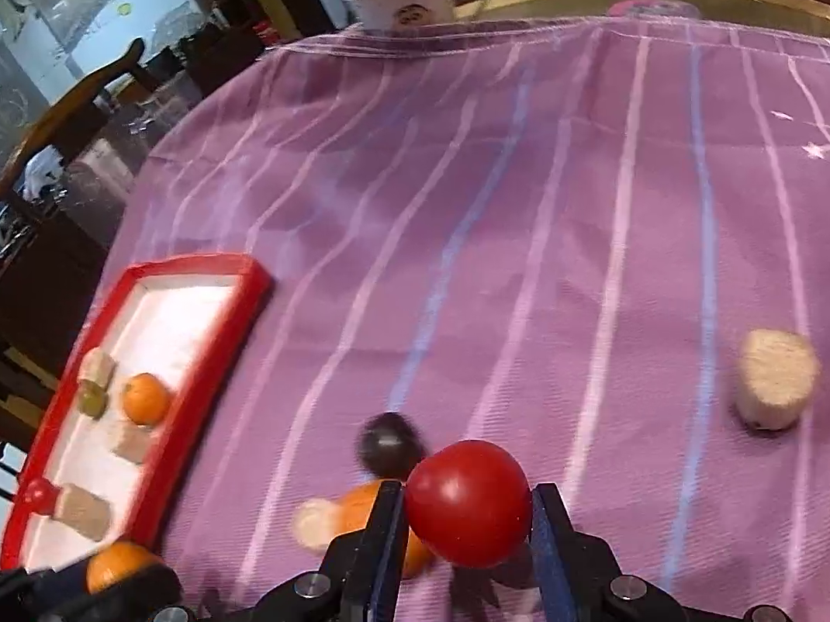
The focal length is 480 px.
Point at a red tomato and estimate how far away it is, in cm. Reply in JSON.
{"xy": [468, 495], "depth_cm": 10.7}
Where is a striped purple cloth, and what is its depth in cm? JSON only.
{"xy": [529, 236], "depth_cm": 22.7}
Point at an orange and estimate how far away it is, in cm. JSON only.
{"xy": [145, 398], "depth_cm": 24.6}
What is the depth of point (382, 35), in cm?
37.0
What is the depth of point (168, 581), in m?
0.125
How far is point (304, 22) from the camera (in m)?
1.340
